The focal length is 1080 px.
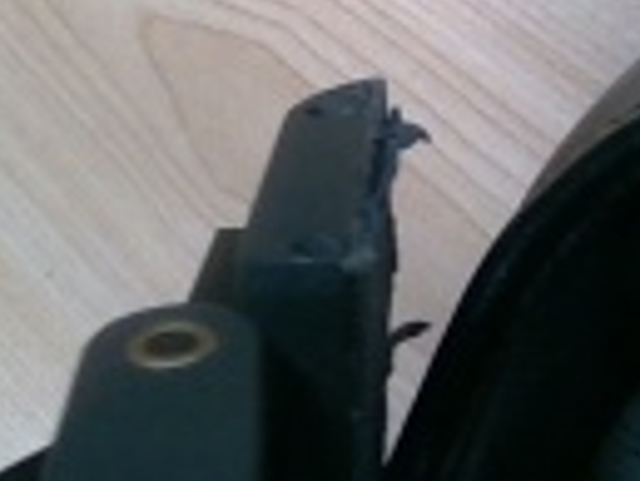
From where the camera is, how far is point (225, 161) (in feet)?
0.587

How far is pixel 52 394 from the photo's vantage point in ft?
0.622

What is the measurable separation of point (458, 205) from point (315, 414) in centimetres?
8.6

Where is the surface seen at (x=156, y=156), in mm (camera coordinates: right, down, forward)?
(-27, -15, 185)

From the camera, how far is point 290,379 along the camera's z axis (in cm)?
7.9

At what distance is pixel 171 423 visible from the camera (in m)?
0.067

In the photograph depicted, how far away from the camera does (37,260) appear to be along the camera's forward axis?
19.3 centimetres

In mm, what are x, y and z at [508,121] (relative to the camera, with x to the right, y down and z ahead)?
(28, -18, 159)

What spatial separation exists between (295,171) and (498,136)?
77 millimetres

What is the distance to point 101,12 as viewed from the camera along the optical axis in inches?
7.56

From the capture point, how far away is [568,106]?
0.155 meters

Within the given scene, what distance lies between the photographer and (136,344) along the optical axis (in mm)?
74

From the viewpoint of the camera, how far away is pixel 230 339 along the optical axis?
0.074m

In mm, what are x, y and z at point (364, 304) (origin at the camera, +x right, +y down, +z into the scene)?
(3, 4, 78)
